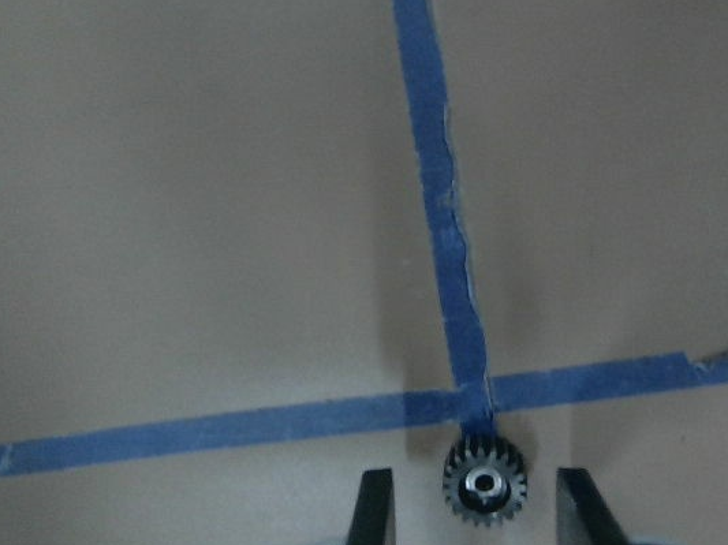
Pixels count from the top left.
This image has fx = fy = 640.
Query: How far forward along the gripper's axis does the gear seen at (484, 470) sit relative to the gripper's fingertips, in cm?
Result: Estimated 0.6 cm.
